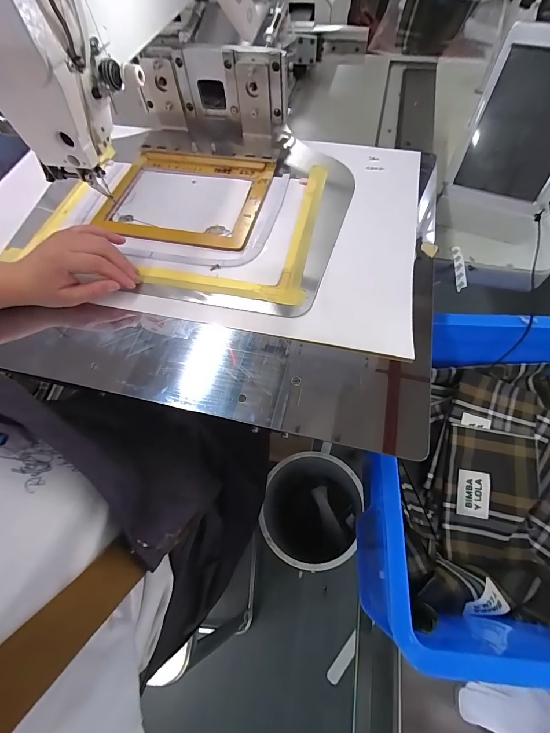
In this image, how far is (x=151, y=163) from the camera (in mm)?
492

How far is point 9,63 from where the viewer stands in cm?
28.2

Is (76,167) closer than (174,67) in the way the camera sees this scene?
Yes

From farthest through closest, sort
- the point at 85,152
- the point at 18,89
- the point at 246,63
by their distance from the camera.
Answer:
the point at 246,63, the point at 85,152, the point at 18,89

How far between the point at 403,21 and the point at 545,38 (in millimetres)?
509

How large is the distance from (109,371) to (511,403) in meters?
0.534

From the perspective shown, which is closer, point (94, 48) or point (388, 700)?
point (94, 48)

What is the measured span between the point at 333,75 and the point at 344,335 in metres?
0.563

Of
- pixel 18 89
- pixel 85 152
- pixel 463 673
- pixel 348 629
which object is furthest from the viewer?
pixel 348 629

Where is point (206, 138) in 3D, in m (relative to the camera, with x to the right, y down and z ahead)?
(-0.107, -0.360, 0.515)

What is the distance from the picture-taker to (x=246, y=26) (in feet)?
1.059

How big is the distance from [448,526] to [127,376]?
452 mm

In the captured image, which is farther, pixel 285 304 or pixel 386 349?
pixel 285 304

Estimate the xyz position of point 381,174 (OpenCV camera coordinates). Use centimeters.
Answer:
(15.1, -27.1, 46.1)

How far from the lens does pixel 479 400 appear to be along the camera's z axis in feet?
1.539

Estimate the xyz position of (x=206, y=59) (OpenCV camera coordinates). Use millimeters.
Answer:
(-90, -404, 429)

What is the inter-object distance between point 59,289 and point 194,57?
359 mm

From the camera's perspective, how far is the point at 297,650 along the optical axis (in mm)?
897

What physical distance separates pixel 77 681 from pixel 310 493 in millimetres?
900

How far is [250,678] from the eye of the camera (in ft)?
2.920

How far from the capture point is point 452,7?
66.7cm

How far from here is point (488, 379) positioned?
1.544 ft

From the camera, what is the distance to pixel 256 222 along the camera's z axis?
0.428m
